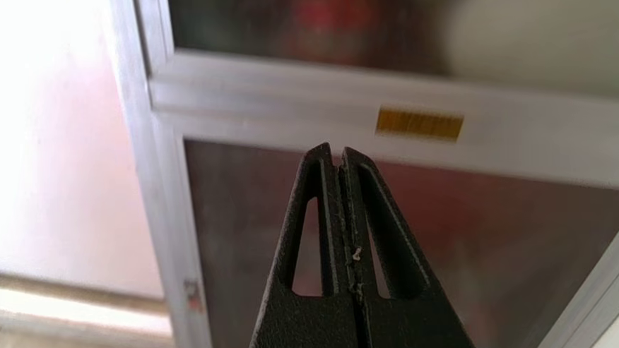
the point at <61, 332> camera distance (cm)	123.7
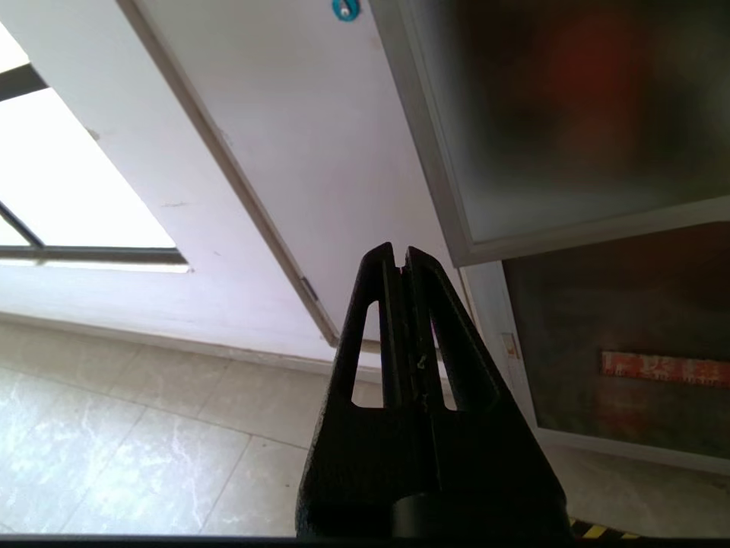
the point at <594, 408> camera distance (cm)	106.7
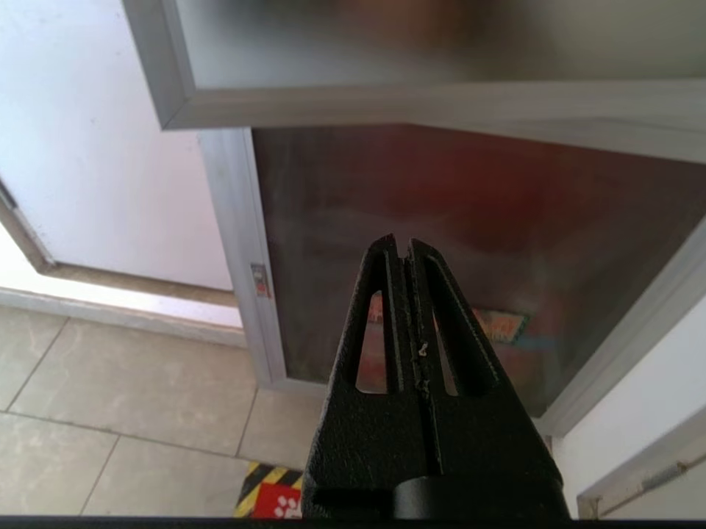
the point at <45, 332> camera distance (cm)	131.6
